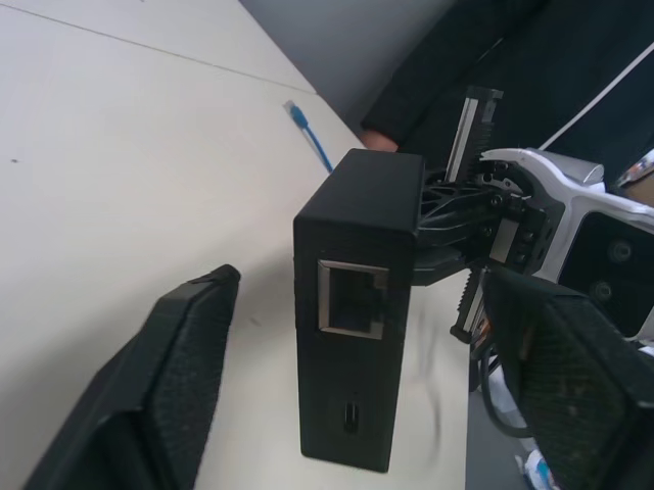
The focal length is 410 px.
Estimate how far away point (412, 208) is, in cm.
9.0
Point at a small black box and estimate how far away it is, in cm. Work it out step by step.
Pixel: (355, 230)
Edge pixels: (296, 302), (406, 314)
Size in the image = sqrt((406 - 296)^2 + (314 - 302)^2) = 111 px
True size ≈ 2.4 cm
Depth = focal length * true size / size in the image = 410 * 2.4 / 111 = 8.9 cm
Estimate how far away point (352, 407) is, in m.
0.10
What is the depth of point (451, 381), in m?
0.33
